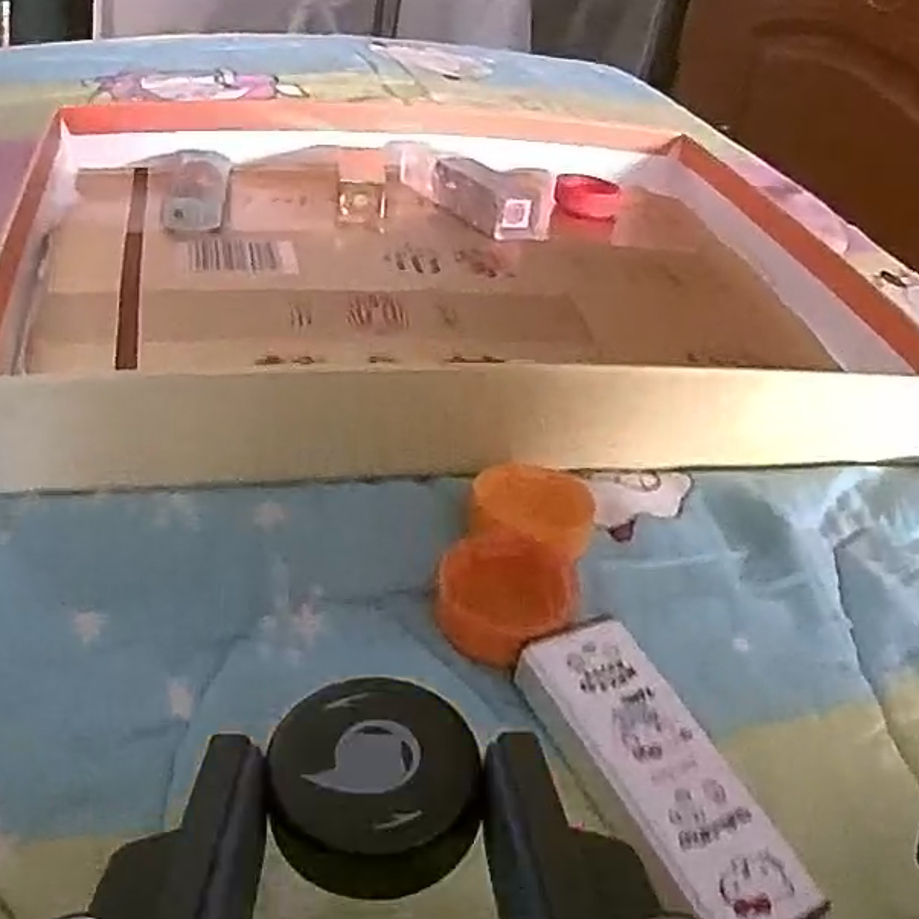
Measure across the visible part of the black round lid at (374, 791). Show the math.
Real span ≈ 3.0 cm
Opposite edges: (374, 678), (374, 898)
Span in the image = 898 - 678 = 220 px
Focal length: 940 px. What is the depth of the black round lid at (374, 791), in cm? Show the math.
Distance from the camera = focal length * real span / span in the image = 940 * 3.0 / 220 = 12.8 cm
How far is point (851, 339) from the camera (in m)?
0.315
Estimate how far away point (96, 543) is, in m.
0.206
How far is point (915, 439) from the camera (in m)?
0.267
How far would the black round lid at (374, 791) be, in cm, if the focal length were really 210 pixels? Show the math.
Distance from the camera = focal length * real span / span in the image = 210 * 3.0 / 220 = 2.9 cm
